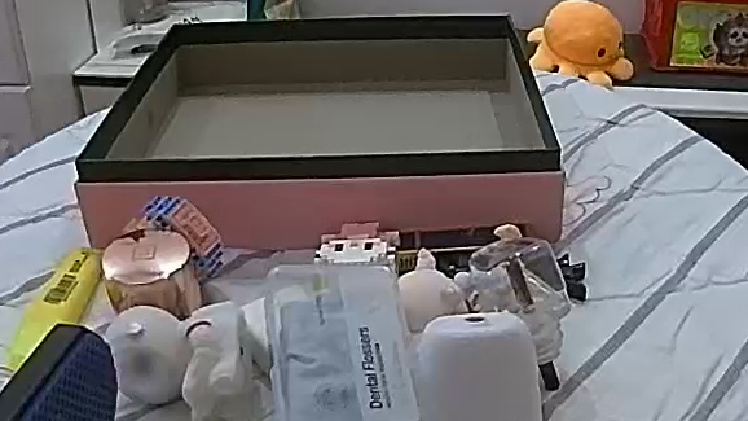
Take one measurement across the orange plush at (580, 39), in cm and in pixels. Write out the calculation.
True span ≈ 16.0 cm
Edge pixels: (533, 30), (621, 48)
Span in pixels = √((621 − 533)² + (48 − 30)²) = 90 px
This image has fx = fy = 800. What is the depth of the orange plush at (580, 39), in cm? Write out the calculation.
Depth = focal length × true span / span in pixels = 800 × 16.0 / 90 = 142.2 cm
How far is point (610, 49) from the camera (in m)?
1.395
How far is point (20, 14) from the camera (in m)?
1.215
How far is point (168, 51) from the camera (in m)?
0.605
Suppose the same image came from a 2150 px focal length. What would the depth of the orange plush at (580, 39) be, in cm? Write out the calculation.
Depth = focal length × true span / span in pixels = 2150 × 16.0 / 90 = 382.2 cm
